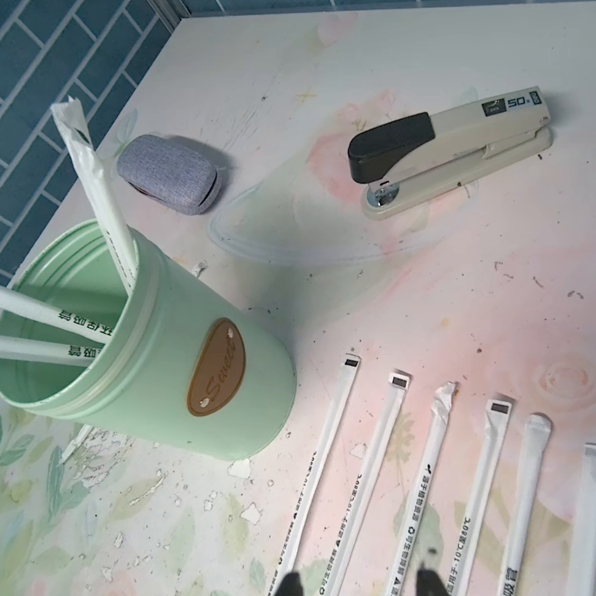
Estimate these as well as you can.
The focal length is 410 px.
Taking its longest dimension, the stapler seen at (422, 154) measures about 5.7 inches.
In reality, the stapler seen at (422, 154) is 2.2 inches wide.
The brown oval label lies at roughly 9.9 inches from the camera.
The grey pouch seen at (164, 170) and the brown oval label seen at (217, 377) sit about 12.0 inches from each other.
